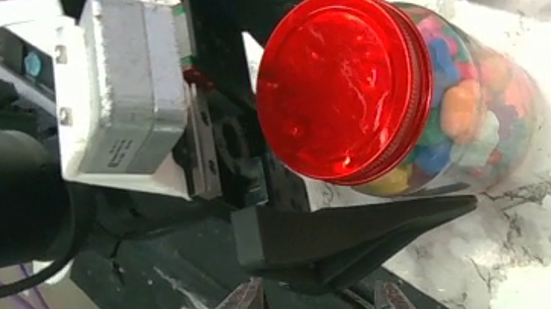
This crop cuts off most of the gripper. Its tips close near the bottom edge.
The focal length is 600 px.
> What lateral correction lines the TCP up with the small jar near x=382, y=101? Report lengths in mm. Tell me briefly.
19 millimeters right, more or less.
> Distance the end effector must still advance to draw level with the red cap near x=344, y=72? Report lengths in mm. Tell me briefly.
Approximately 77 millimeters.
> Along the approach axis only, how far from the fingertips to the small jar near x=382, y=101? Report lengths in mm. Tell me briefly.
About 64 millimeters along the axis.
